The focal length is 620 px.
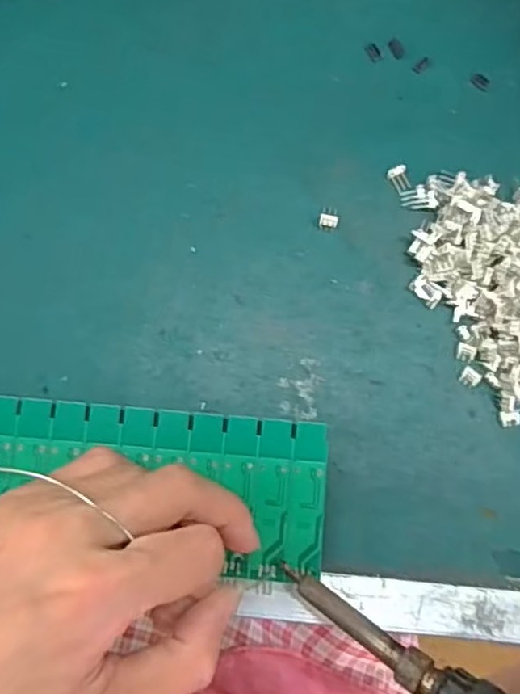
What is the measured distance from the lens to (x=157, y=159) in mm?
279

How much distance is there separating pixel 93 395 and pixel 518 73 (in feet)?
0.810

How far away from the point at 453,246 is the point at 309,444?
0.105m

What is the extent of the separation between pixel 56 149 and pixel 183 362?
118mm

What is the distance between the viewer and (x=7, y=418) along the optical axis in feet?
0.802

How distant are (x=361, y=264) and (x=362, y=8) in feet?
0.415

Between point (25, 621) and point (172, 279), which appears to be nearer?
point (25, 621)

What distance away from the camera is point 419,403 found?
0.271m

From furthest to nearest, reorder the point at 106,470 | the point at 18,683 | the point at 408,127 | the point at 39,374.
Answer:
the point at 408,127 → the point at 39,374 → the point at 106,470 → the point at 18,683

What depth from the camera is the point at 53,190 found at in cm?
27.6

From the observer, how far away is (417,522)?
0.863 ft

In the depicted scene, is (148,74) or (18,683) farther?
(148,74)

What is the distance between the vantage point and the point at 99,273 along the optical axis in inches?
10.60

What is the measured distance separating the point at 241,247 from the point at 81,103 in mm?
103

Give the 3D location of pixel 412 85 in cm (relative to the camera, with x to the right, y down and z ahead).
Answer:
(7.0, -12.3, 29.1)

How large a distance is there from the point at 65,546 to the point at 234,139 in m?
0.190

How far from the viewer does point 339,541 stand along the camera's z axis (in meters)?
0.258

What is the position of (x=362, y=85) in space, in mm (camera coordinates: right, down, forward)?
(47, -123, 289)

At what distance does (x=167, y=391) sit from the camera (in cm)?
26.2

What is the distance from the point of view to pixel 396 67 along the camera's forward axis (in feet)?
0.955

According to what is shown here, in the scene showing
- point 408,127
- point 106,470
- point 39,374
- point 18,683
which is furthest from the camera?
point 408,127

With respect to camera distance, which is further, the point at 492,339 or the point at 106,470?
the point at 492,339

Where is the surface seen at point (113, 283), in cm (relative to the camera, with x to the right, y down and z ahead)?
(-6.6, -2.8, 26.9)
